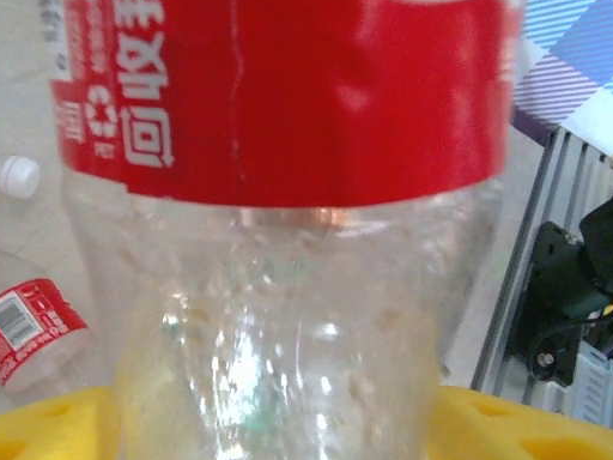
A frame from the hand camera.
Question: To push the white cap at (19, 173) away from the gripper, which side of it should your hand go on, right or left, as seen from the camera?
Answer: right

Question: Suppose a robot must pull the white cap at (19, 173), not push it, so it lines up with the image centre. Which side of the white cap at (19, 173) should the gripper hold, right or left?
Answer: right

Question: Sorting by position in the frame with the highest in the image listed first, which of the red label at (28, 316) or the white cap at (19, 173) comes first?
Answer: the white cap

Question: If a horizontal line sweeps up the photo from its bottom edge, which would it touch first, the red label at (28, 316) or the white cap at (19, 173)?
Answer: the red label

